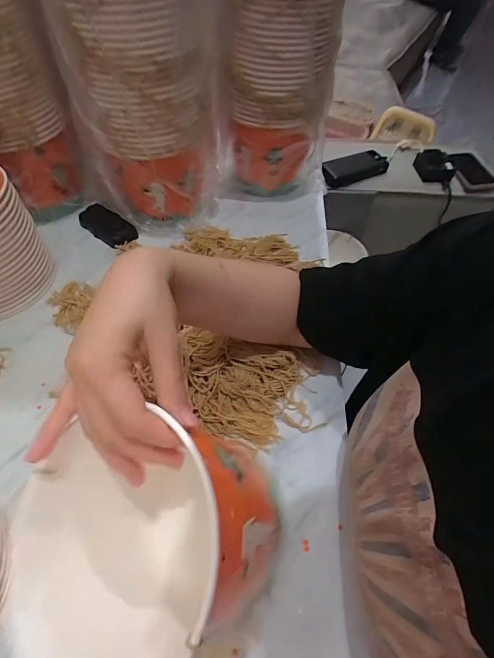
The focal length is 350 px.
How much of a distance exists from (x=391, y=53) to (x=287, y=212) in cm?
191.2

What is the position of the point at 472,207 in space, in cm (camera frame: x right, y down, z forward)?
(51.2, -27.7, 80.5)

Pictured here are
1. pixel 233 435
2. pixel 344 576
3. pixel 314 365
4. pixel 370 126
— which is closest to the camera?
pixel 344 576

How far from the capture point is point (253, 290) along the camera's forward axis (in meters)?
0.349

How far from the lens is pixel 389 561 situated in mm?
255

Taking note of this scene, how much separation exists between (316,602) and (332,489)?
9.9 centimetres

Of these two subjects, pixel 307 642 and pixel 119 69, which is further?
pixel 119 69

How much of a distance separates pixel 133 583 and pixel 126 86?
510 millimetres

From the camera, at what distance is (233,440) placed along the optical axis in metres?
0.397

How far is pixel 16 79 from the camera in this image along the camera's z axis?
1.470 feet

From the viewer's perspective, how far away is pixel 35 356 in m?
0.455

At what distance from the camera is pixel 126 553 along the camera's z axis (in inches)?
11.51

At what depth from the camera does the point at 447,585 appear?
217 millimetres

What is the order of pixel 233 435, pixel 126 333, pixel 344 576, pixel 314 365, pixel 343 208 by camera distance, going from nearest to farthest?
pixel 126 333
pixel 344 576
pixel 233 435
pixel 314 365
pixel 343 208

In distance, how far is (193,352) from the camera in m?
0.418

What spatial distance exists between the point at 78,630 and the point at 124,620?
0.030m

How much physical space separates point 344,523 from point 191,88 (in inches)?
21.46

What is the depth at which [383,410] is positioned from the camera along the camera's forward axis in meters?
0.310

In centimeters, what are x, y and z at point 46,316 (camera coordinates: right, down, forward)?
(-27.8, -1.7, 49.4)

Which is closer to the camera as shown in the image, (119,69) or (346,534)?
(346,534)

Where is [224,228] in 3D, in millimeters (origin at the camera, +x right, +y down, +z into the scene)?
(-39, -174, 613)

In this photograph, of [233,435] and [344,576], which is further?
[233,435]

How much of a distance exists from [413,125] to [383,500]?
125.3cm
